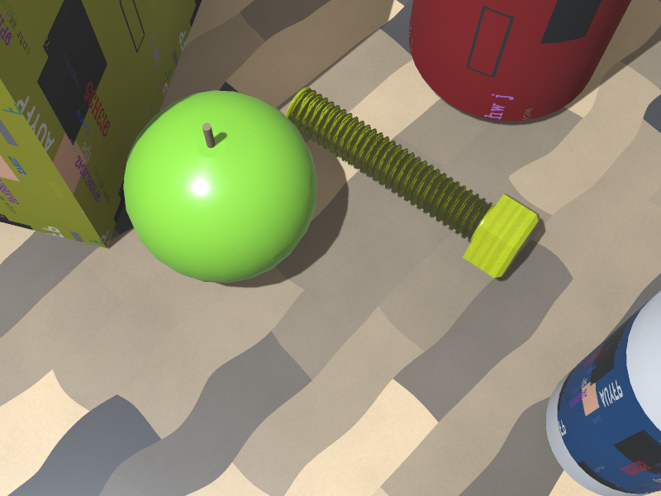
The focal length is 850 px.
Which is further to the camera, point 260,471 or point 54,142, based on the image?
point 260,471

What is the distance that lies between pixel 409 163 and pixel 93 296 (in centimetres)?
11.7

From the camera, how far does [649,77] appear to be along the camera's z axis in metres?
0.326

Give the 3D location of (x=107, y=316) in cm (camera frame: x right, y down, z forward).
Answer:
(-7.5, 2.3, 28.9)

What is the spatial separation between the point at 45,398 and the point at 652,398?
187 mm

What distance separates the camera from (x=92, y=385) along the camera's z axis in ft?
0.918

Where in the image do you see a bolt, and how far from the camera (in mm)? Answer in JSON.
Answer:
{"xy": [419, 183], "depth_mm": 288}

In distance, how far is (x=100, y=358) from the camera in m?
0.283

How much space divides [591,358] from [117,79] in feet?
0.547

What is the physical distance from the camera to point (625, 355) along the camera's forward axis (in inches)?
8.01

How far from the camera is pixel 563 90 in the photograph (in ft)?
0.982

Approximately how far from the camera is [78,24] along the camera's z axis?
232mm

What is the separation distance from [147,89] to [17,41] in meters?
0.097

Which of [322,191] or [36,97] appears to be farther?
[322,191]

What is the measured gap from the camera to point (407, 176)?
28.9 centimetres

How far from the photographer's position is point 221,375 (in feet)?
0.923

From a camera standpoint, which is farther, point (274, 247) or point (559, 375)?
point (559, 375)

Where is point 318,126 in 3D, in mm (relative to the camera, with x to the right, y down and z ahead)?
(-4, -43, 298)
